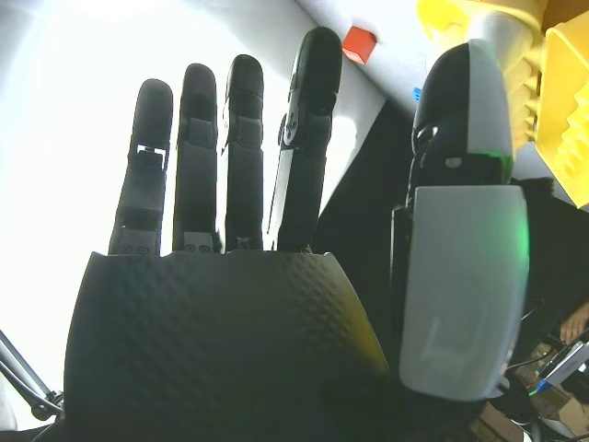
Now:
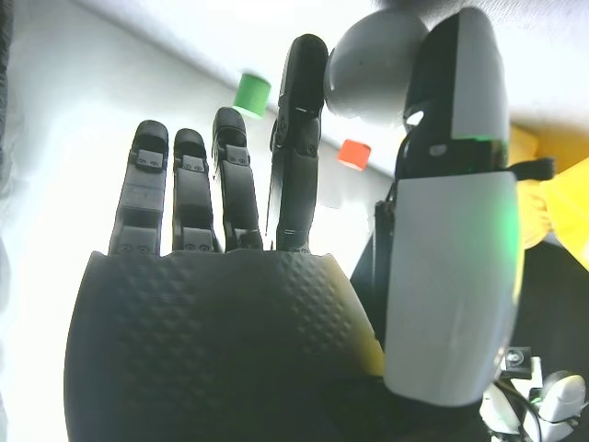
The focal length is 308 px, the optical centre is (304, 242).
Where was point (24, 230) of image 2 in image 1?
[22, 76]
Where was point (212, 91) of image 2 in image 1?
out of view
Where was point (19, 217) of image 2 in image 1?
[17, 59]
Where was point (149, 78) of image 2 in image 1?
out of view
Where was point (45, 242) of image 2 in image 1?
[44, 94]
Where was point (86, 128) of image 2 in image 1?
out of view
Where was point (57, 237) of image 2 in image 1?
[57, 90]
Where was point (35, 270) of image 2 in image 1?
[33, 124]
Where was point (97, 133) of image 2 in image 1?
out of view
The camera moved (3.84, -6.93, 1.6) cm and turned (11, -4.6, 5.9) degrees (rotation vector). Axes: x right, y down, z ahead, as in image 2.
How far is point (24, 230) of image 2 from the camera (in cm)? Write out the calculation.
Match in image 1: (22, 76)
Lens distortion: too large to triangulate
Depth ≈ 35.3 cm
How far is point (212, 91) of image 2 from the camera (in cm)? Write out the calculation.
Match in image 1: out of view, so can't triangulate
Depth ≈ 41.0 cm
